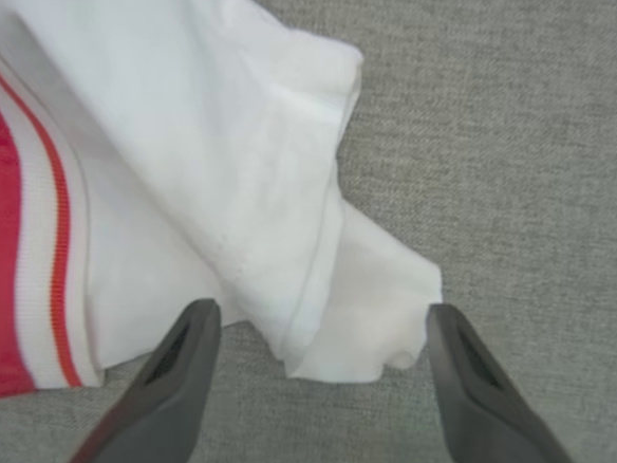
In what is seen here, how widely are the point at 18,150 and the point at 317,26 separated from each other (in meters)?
0.078

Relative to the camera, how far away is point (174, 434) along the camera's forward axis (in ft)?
0.259

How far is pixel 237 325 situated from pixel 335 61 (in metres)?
0.069

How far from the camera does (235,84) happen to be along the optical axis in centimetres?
10.9

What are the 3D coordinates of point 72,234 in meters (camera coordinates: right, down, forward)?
(-0.057, 0.001, 0.124)

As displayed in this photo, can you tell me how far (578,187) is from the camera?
0.129 meters

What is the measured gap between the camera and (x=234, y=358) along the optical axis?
13.3 cm

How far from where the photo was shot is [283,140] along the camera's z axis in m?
0.109

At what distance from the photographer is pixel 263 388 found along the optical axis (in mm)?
134

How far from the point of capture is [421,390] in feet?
0.430

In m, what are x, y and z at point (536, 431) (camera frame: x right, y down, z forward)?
(0.033, 0.029, 0.073)

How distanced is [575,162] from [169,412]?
0.111 m

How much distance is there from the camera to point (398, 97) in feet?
0.424

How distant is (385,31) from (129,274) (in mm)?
86

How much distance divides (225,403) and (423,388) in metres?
0.052

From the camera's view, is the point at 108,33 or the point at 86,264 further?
the point at 86,264

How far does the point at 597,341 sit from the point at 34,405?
0.151m

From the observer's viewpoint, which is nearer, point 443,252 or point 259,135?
point 259,135

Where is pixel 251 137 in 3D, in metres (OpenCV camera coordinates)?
(-0.011, -0.019, 0.106)

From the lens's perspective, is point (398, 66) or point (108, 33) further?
point (398, 66)

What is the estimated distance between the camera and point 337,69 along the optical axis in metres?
0.116
